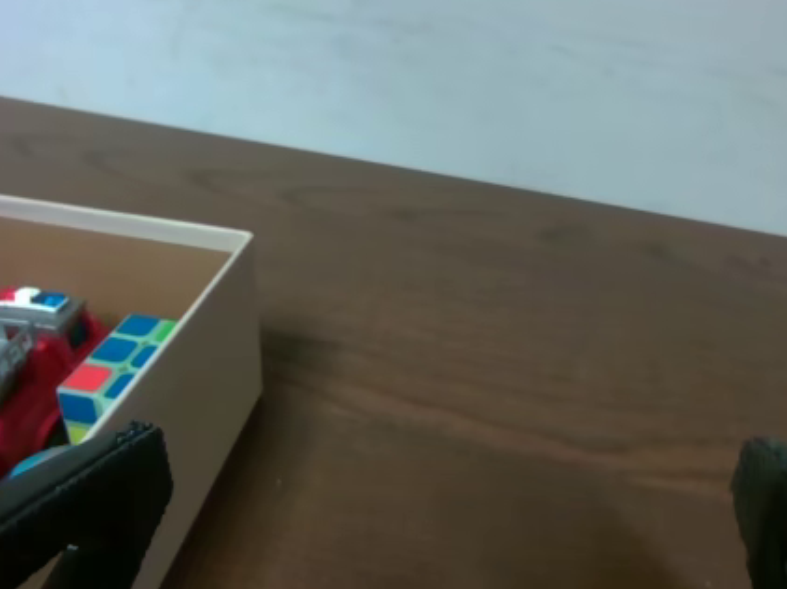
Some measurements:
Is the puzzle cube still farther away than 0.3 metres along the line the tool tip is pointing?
No
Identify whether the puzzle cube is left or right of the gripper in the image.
It's left for the puzzle cube.
